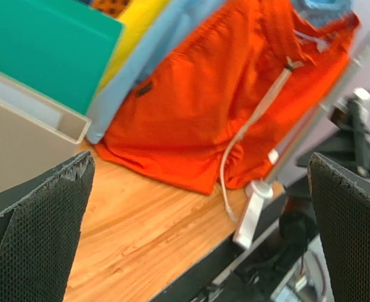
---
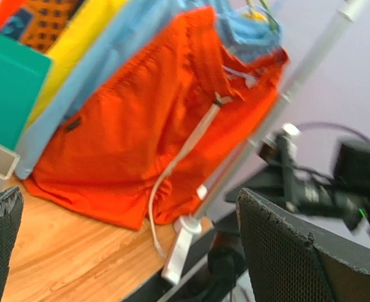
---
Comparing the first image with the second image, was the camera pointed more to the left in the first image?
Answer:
yes
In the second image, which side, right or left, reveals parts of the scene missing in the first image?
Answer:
right
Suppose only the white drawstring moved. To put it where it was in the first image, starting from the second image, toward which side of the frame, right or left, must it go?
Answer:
right
